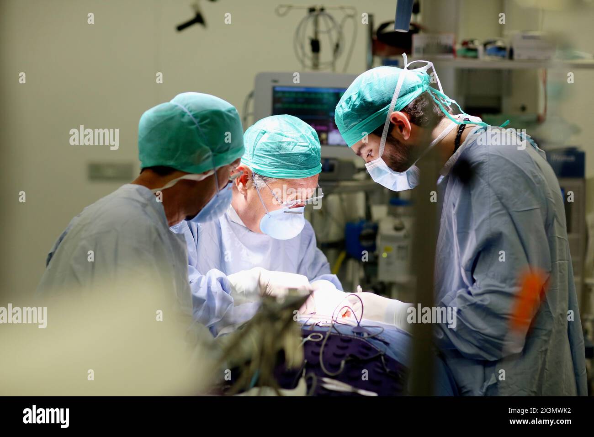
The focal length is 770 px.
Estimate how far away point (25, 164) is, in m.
1.83
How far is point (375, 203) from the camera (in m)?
2.56
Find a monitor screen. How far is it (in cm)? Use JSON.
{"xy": [311, 109], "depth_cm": 231.7}
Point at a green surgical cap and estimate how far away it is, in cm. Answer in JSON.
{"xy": [190, 133], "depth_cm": 161.4}
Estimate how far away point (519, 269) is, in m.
1.57
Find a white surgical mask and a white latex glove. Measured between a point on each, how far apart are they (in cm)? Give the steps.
White surgical mask: pixel (401, 176), depth ≈ 183.9 cm
White latex glove: pixel (267, 282), depth ≈ 190.8 cm
Offset across the image ≈ 41.2 cm
Depth offset = 190.8 − 183.9 = 6.9 cm
Distance = √(offset across the image² + depth offset²) = √(41.2² + 6.9²) = 41.8 cm
